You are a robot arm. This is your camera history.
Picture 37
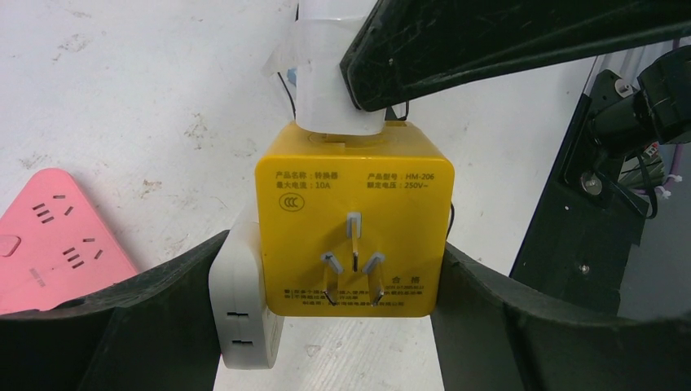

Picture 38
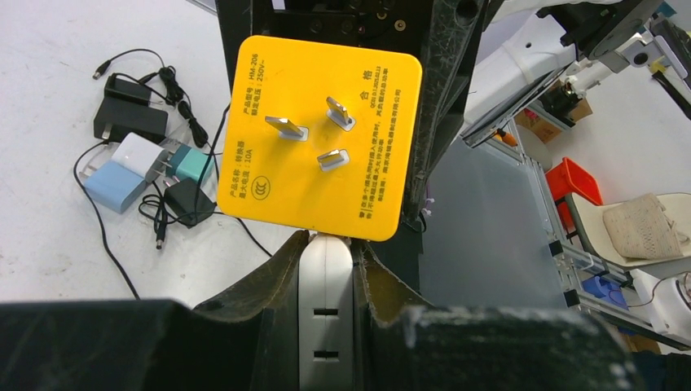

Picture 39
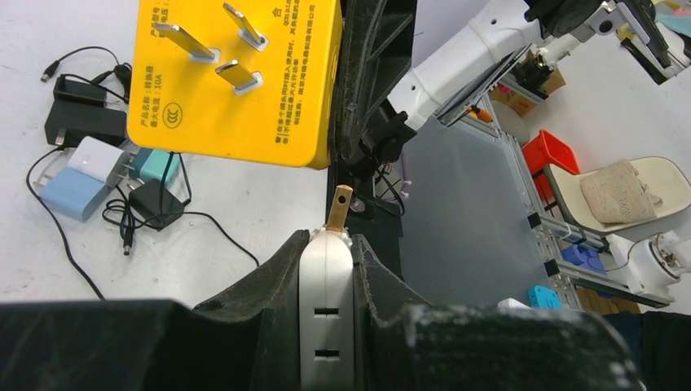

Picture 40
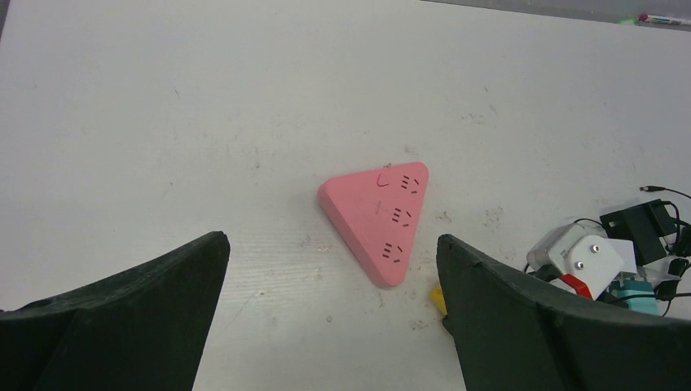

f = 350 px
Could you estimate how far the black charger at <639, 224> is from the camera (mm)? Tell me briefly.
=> I'd say 457 millimetres.
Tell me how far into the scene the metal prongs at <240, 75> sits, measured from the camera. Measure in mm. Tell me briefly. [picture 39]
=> The camera is 102 millimetres from the metal prongs at <240, 75>.
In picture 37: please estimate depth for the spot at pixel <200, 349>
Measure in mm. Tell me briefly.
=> I'd estimate 110 millimetres.
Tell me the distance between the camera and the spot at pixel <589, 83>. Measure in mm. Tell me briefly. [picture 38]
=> Roughly 1265 millimetres.
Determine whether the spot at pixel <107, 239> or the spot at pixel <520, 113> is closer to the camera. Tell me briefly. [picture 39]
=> The spot at pixel <107, 239> is nearer.
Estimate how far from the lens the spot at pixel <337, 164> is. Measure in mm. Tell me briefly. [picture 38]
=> I'd estimate 110 millimetres.
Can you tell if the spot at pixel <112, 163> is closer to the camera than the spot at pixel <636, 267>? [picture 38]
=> yes
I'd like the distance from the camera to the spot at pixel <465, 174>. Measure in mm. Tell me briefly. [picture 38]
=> The depth is 778 millimetres.
